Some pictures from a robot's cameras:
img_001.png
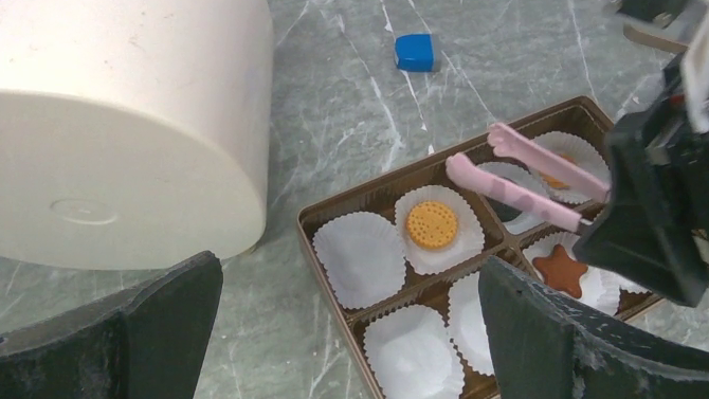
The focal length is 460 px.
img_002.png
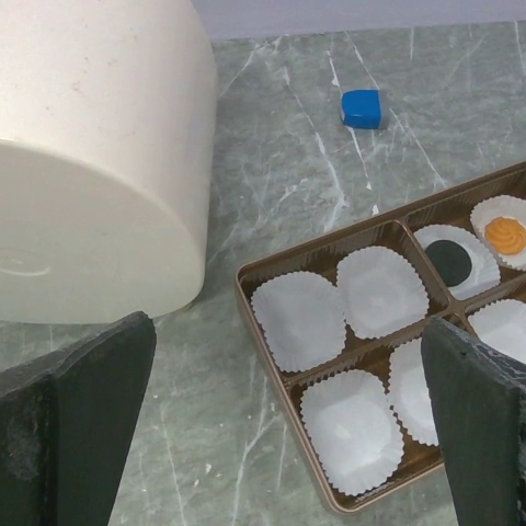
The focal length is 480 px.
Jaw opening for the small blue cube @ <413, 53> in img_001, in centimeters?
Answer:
~4.6cm
